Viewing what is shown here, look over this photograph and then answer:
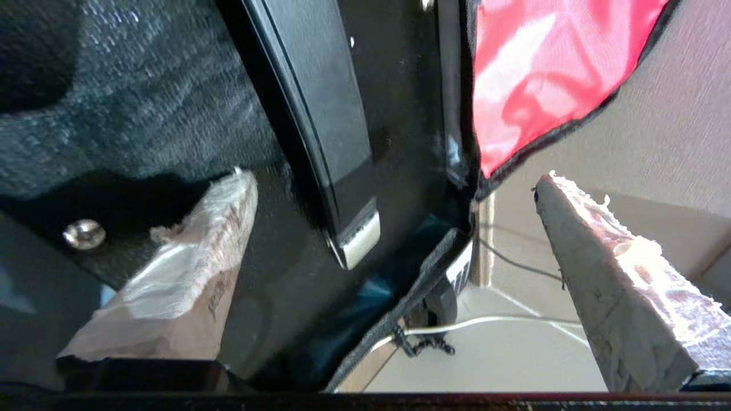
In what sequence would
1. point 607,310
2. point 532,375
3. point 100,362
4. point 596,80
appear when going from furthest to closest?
point 532,375, point 596,80, point 607,310, point 100,362

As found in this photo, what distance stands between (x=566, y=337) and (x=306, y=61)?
2.435 ft

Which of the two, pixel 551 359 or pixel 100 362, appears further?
pixel 551 359

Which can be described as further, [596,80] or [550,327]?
[550,327]

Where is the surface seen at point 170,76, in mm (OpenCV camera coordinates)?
(-54, -37, 101)

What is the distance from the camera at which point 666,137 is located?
0.318 m

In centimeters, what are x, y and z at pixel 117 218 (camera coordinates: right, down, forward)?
(-7.3, 0.3, 10.7)

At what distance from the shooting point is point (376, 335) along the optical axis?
206 mm

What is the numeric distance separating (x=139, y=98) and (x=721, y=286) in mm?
523

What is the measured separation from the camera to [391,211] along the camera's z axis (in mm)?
211

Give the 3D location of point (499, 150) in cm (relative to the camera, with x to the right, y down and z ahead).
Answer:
(9.2, -4.0, 25.1)

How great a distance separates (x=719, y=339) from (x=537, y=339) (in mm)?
714

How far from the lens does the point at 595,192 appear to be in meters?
0.412

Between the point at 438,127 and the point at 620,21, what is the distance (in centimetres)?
14.8

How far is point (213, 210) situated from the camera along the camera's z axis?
0.098 m

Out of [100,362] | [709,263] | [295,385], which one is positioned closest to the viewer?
[100,362]

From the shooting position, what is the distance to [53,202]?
9.5 centimetres

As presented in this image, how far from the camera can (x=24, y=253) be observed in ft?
0.308

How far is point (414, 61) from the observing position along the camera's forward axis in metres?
0.175

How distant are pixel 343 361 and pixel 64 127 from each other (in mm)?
161

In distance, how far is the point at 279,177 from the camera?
0.471 feet

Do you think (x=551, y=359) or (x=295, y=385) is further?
(x=551, y=359)

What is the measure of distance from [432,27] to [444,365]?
26.09 inches
